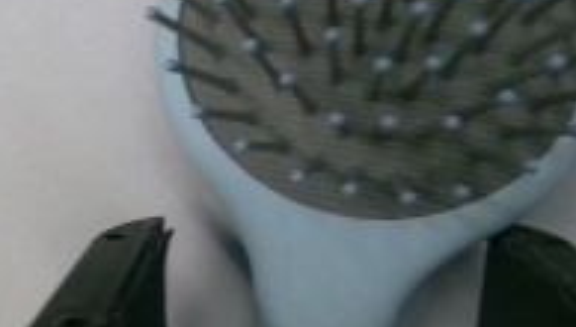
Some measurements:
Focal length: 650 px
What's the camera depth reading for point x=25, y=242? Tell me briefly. The depth is 11.2 centimetres.
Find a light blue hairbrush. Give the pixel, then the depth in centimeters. x=331, y=292, 8.2 centimetres
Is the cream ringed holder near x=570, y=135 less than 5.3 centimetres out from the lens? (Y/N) I can't see the cream ringed holder here.
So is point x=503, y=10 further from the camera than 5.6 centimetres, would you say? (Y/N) Y
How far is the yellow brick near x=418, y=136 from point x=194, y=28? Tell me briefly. This image doesn't seem to have a yellow brick in it.
